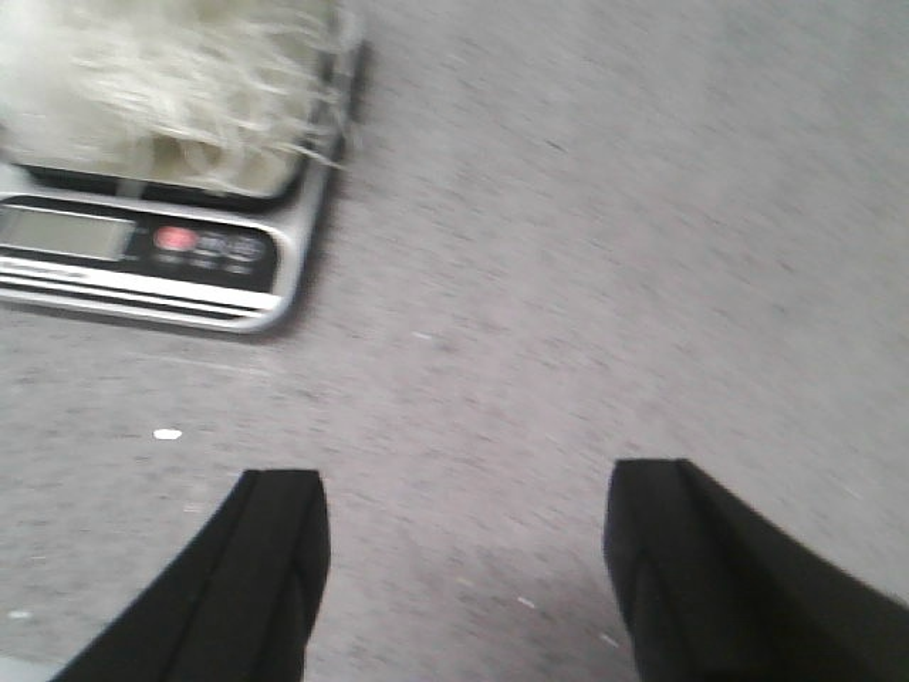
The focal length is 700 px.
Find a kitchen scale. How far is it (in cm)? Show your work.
Position in the image: (188, 256)
Edges: (166, 176), (166, 321)
Size in the image = 321 - 176 = 145 px
Real size ≈ 6.5 cm
Distance from the camera = focal length * real size / size in the image = 700 * 6.5 / 145 = 31.4 cm
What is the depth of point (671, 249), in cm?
34.8
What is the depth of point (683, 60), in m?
0.420
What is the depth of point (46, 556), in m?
0.263
